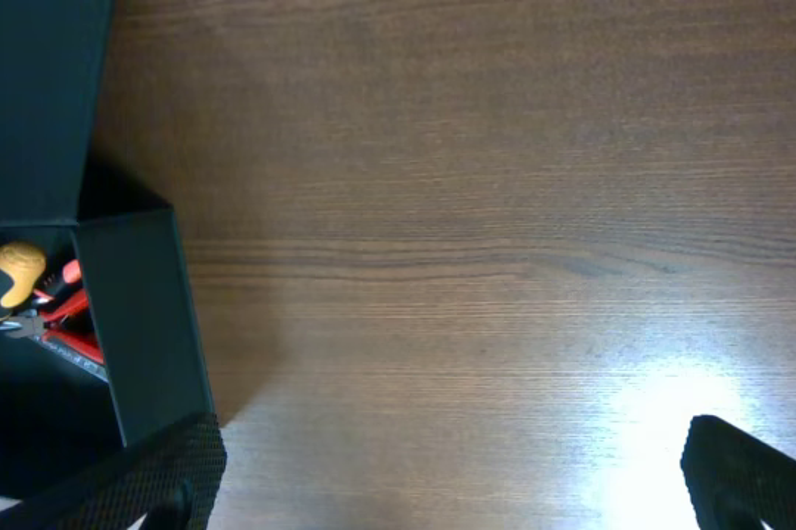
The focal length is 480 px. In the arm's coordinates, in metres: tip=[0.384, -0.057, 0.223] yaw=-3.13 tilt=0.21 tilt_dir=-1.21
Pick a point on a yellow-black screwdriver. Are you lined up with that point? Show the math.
Yellow-black screwdriver: at (16, 262)
Where the gripper would land: (479, 234)
Gap right in the picture ≈ -0.312 m
Gap up in the picture ≈ -0.019 m
Picture right, in the arm's axes = (cos(yaw), sin(yaw)) = (cos(-3.13), sin(-3.13)) = (-1.000, -0.012)
Picture up, in the arm's axes = (-sin(yaw), cos(yaw)) = (0.012, -1.000)
Move = gap right · picture right + gap up · picture up = -0.312 · (-1.000, -0.012) + (-0.019) · (0.012, -1.000) = (0.312, 0.023) m
New position = tip + move = (0.384, -0.057) + (0.312, 0.023) = (0.696, -0.034) m
Length of the move = √(0.312² + 0.023²) = 0.313 m
Lined up (within 0.02 m)? 0.313 ≥ 0.02, so no
